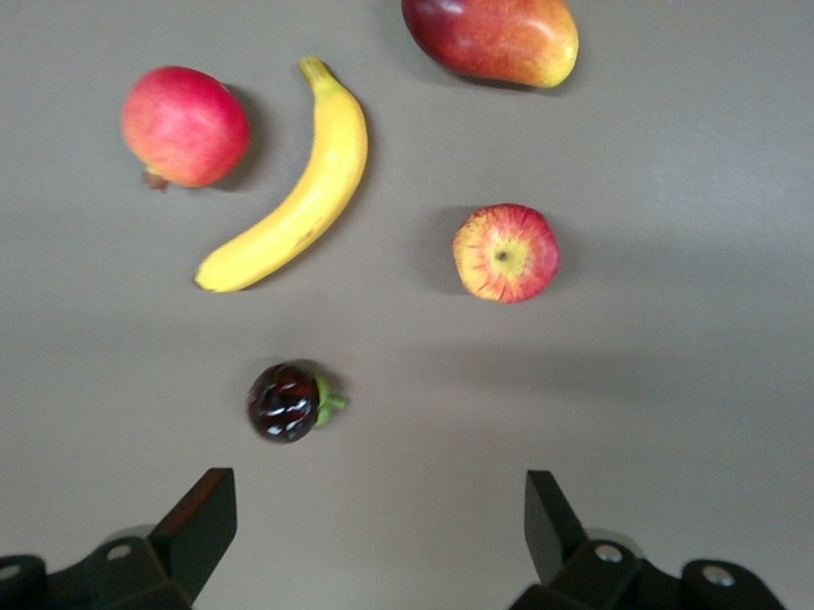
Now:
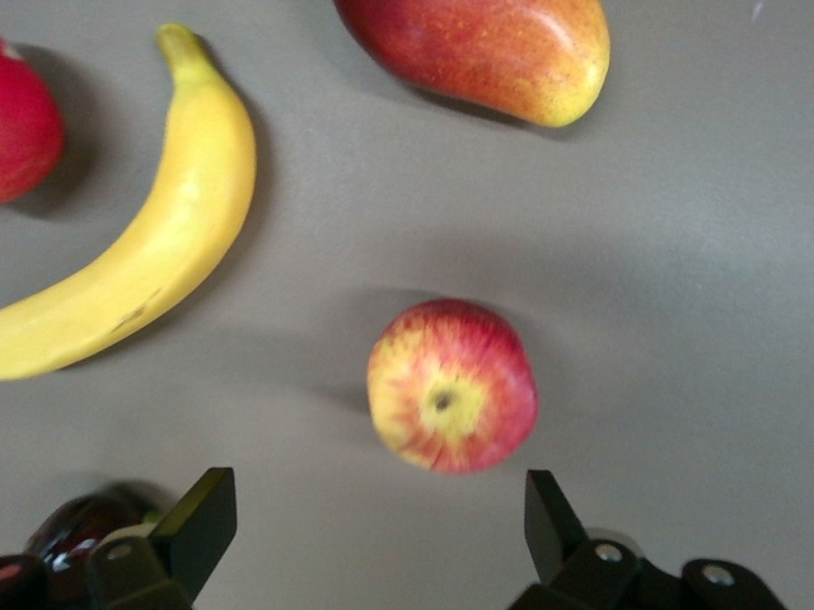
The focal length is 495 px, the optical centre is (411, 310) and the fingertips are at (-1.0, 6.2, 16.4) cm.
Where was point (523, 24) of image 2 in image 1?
[524, 30]
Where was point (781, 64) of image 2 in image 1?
[692, 28]
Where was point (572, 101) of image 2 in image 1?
[559, 69]
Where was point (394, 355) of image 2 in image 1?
[471, 231]
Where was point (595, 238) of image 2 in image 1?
[584, 156]
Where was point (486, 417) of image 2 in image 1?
[529, 261]
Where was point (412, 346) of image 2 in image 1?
[481, 224]
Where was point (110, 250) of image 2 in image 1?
[290, 197]
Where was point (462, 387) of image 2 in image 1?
[513, 245]
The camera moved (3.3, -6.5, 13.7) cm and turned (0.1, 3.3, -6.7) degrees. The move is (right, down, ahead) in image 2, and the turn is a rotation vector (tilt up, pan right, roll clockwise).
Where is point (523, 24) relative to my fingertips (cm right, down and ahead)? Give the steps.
Same point in image 1: (524, 30)
Lens distortion: small, but the parallax is too slight for a reliable depth
Depth ≈ 17.3 cm
Right of the camera = (x - centre x) × depth / focal length = (523 - 411) × 17.3 / 495 = 3.9 cm
Down from the camera = (y - centre y) × depth / focal length = (24 - 310) × 17.3 / 495 = -10.0 cm
Offset = (right, down, depth) - fingertips = (3.9, -10.0, 17.3) - (-1.0, 6.2, 16.4) = (4.9, -16.2, 0.9) cm
Between the fingers? no
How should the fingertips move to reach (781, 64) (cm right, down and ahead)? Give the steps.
Same point in image 1: (692, 28)
Lens distortion: small
Without the rotation = (692, 28) rotated by (-0.1, -3.3, 6.7) degrees = (685, 70)
Disparity in x = 685 - 781 = -96 px
Pixels from centre = 685 - 411 = 274 px
Depth = (focal length × move right - pixels from centre × move ahead) / disparity = (495 × 3.3 - 274 × 13.7) / (-96) = (1633.5 - 3753.8) / (-96) = -2120.3 / (-96) = 22.1 cm
Right of the camera ≈ 16.7 cm
Down from the camera ≈ -11.1 cm
Offset = (right, down, depth) - fingertips = (16.7, -11.1, 22.1) - (-1.0, 6.2, 16.4) = (17.7, -17.3, 5.7) cm
Between the fingers? no
